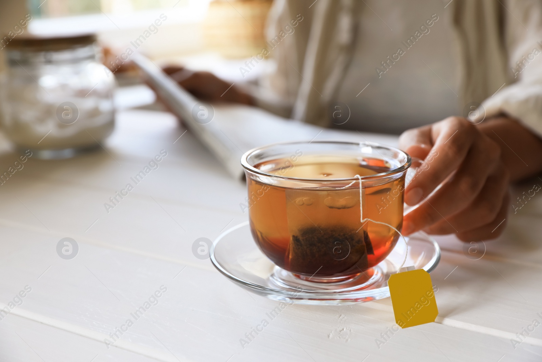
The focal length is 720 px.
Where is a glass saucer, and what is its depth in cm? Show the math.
Location: (307, 291)
Endpoints: (215, 267), (430, 272)
Apparent size = sqrt((430 - 215)^2 + (272 - 267)^2) = 215 px
Actual size: about 13.5 cm
Depth = focal length * actual size / apparent size = 720 * 13.5 / 215 = 45.2 cm
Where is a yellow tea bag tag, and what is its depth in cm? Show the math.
Location: (412, 298)
Endpoints: (407, 267), (418, 324)
Apparent size = sqrt((418 - 407)^2 + (324 - 267)^2) = 58 px
Actual size: about 3.3 cm
Depth = focal length * actual size / apparent size = 720 * 3.3 / 58 = 41.0 cm
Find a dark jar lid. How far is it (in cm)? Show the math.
Location: (50, 43)
Endpoints: (7, 45), (95, 40)
Apparent size = sqrt((95 - 7)^2 + (45 - 40)^2) = 88 px
Actual size: about 9.0 cm
Depth = focal length * actual size / apparent size = 720 * 9.0 / 88 = 73.6 cm
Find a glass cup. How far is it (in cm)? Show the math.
Location: (326, 206)
Endpoints: (248, 204), (402, 206)
Apparent size = sqrt((402 - 248)^2 + (206 - 204)^2) = 154 px
Actual size: about 9.3 cm
Depth = focal length * actual size / apparent size = 720 * 9.3 / 154 = 43.5 cm
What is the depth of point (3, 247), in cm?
52.5
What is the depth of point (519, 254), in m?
0.50
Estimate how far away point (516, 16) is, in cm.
84.5
